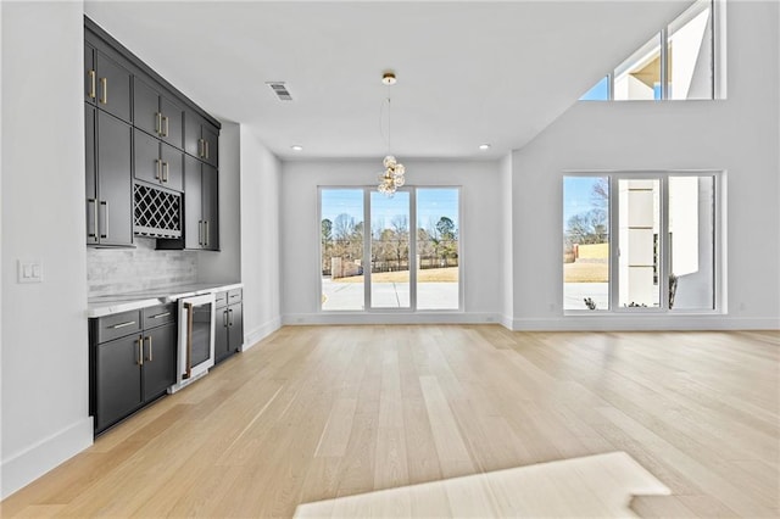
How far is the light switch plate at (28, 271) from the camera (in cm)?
246.1
